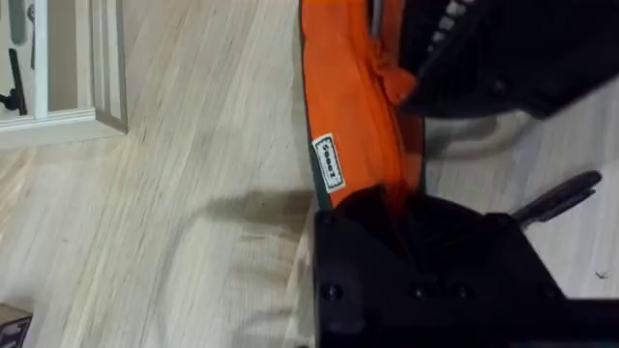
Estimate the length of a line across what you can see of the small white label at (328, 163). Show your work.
Real span ≈ 3.3 cm
Opposite edges: (321, 136), (336, 189)
Apparent span = √((336 - 321)² + (189 - 136)²) = 55 px
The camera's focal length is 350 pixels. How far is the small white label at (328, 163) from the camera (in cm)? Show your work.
Depth = focal length · real span / apparent span = 350 · 3.3 / 55 = 21.0 cm
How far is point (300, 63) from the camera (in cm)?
29.3
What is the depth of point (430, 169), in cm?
27.7
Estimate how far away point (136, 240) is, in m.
0.276
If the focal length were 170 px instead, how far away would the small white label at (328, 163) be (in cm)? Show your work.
Depth = focal length · real span / apparent span = 170 · 3.3 / 55 = 10.2 cm
